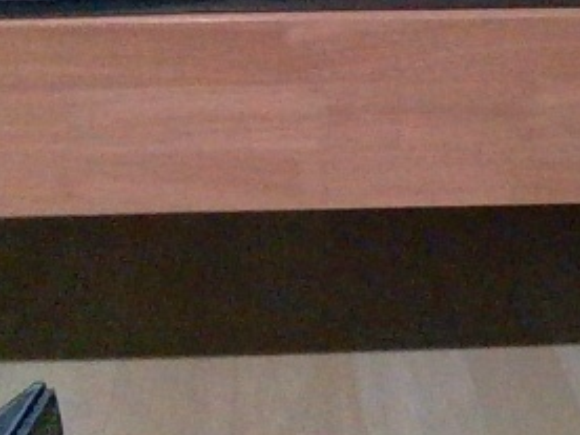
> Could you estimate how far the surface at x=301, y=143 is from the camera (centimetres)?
Approximately 71.4cm.
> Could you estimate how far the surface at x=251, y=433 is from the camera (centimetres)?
Approximately 88.9cm.
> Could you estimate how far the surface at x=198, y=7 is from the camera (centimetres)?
Approximately 68.7cm.
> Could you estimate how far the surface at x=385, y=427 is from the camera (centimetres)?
Approximately 88.8cm.
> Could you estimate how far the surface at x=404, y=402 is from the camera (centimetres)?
Approximately 92.1cm.
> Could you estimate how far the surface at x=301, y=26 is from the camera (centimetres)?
Approximately 67.3cm.
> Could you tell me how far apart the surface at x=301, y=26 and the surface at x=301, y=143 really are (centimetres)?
Approximately 10.0cm.
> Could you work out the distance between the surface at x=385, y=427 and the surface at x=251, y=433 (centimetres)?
Approximately 14.4cm.
